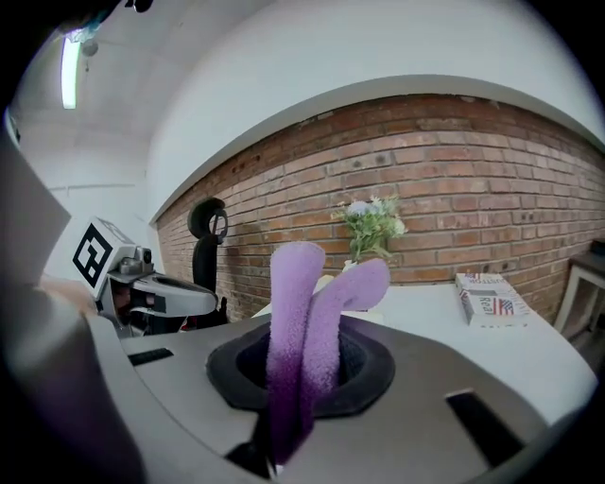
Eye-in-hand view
Find the depth of the spot at pixel <352, 136>. [centimetres] Answer in a sentence.
Answer: The spot at pixel <352, 136> lies at roughly 45.2cm from the camera.
Between the spot at pixel <264, 200> and the spot at pixel <222, 180>, which is nearer the lens? Answer in a sentence.
Answer: In the comparison between the spot at pixel <222, 180> and the spot at pixel <264, 200>, the closer to the camera is the spot at pixel <264, 200>.
Tell me which of the spot at pixel <340, 134> and the spot at pixel <279, 260> sits nearer to the lens. Answer in a sentence.
Answer: Comparing how far the spot at pixel <340, 134> and the spot at pixel <279, 260> are from the camera, the nearer is the spot at pixel <279, 260>.
Tell me the distance from the viewpoint to the spot at pixel <394, 245>. [centimetres] Tell me briefly.
Answer: The spot at pixel <394, 245> is at a depth of 44.9cm.
What's the depth of the spot at pixel <307, 143> in this frame (centimetres)? Tell me briefly.
Answer: The spot at pixel <307, 143> is at a depth of 52.9cm.
